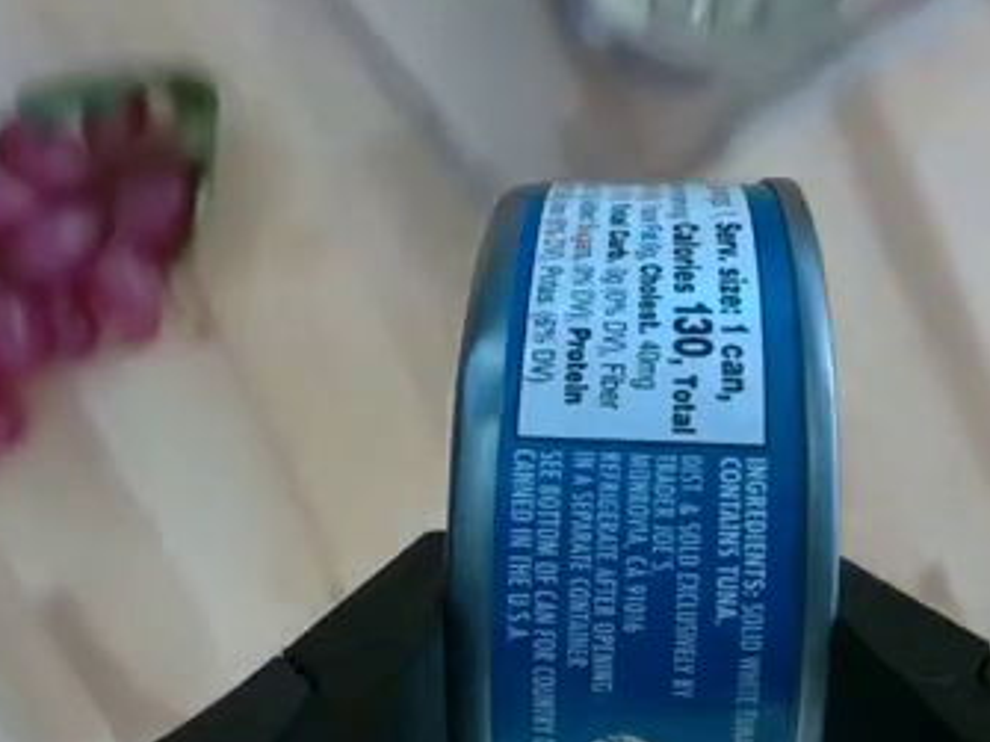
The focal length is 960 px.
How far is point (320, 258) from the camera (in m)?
0.293
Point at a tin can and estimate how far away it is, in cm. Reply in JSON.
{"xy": [642, 474], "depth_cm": 8.1}
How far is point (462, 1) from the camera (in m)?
0.290
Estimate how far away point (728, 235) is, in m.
0.093
